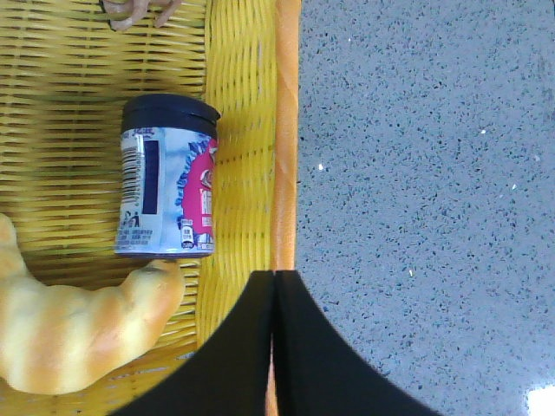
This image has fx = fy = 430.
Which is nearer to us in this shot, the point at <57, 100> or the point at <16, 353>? The point at <16, 353> sits closer.
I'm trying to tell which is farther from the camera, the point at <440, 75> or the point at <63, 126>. It would be the point at <440, 75>.
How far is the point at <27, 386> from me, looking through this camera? It's about 7.4 in away.
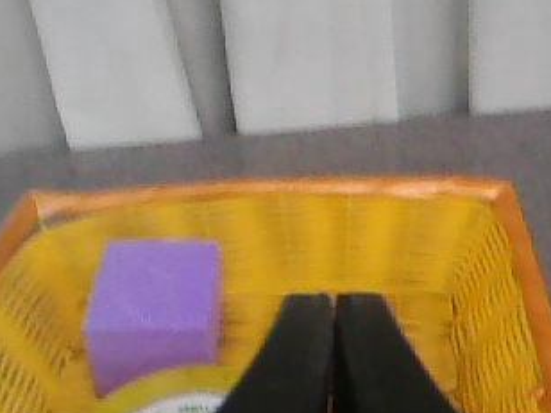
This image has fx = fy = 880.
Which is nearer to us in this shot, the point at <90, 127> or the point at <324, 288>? The point at <324, 288> sits closer.
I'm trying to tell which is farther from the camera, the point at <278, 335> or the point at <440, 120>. It would be the point at <440, 120>.
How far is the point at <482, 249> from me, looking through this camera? It's about 19.5 in away.
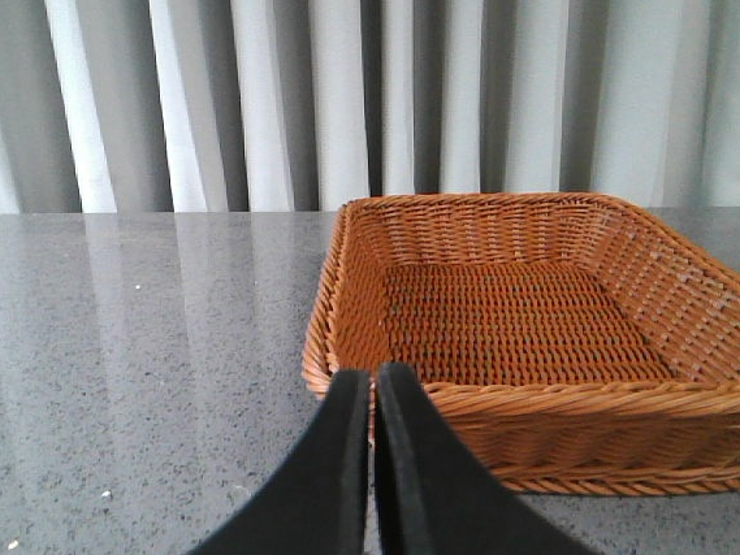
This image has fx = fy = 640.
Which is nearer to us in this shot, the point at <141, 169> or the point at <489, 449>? The point at <489, 449> sits closer.
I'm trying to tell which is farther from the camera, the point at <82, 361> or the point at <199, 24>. It would be the point at <199, 24>.
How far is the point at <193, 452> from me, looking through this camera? It's about 13.2 in away.
